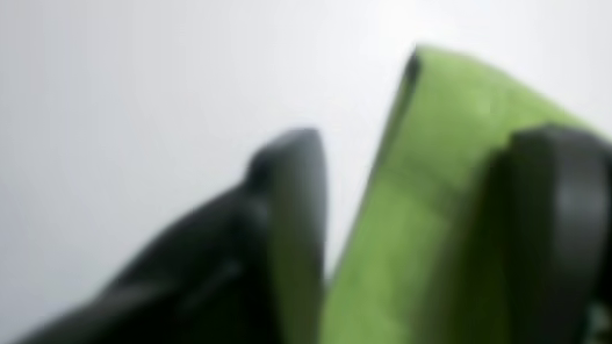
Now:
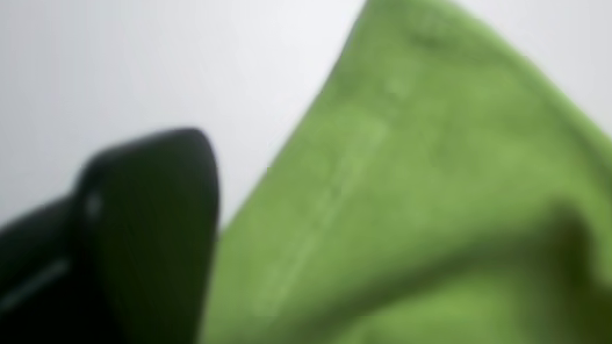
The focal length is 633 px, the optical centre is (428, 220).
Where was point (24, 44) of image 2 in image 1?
[216, 142]
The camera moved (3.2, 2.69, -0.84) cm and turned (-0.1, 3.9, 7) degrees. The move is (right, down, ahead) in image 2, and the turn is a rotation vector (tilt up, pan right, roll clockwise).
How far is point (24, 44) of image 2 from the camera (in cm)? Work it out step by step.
Match in image 1: (216, 142)
Lens distortion: small
Corrected for the turn = (216, 142) rotated by (0.1, -3.9, -7) degrees = (159, 169)
Shift in x = 159 - 24 = 135 px
Pixels from centre = 159 - 428 = -269 px
Depth = (focal length * move right - pixels from centre * move ahead) / shift = (633 * 3.2 - (-269) * (-0.84)) / 135 = (2025.6 - 225.96) / 135 = 1799.64 / 135 = 13.3 cm
